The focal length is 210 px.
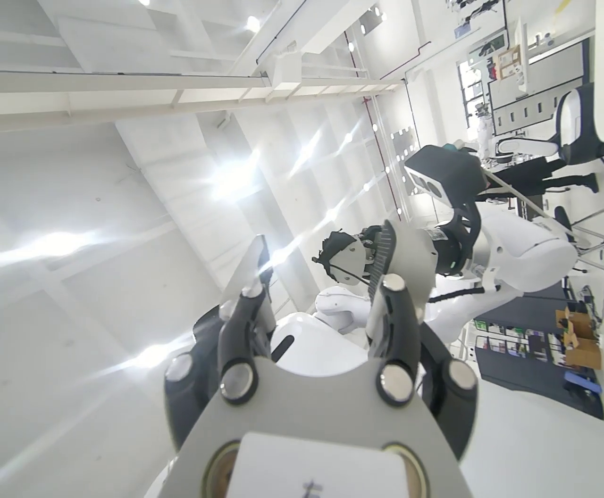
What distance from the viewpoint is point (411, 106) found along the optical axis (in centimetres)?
621.2

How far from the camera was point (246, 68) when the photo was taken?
3063mm

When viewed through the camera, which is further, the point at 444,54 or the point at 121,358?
the point at 444,54

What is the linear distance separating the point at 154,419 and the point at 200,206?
8.619 feet

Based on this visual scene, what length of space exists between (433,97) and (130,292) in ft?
25.382

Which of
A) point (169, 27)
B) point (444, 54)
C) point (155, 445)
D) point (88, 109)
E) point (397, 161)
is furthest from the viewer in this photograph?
point (397, 161)

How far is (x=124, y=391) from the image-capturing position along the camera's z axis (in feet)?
7.666

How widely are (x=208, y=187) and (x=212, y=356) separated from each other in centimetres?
330.7

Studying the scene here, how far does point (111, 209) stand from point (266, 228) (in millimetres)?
2130

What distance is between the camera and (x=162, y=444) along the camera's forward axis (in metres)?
2.503

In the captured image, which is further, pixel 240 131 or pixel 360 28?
pixel 360 28

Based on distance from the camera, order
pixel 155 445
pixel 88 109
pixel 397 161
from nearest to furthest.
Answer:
pixel 88 109 < pixel 155 445 < pixel 397 161

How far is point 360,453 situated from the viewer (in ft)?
0.166

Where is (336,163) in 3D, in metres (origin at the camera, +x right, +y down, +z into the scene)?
(0.436, -1.825, 5.564)

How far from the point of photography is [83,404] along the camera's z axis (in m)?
2.058

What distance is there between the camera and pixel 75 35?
1768 mm

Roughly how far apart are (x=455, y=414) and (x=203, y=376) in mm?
84

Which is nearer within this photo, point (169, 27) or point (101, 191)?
point (101, 191)

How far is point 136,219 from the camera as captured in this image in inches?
101.09

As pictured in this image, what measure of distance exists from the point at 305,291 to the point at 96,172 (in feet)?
12.071

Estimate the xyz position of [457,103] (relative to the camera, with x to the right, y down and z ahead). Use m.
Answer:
(3.603, -3.421, 5.535)

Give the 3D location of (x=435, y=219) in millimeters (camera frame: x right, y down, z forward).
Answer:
(3830, -443, 6967)

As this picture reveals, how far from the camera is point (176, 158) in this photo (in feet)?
8.863
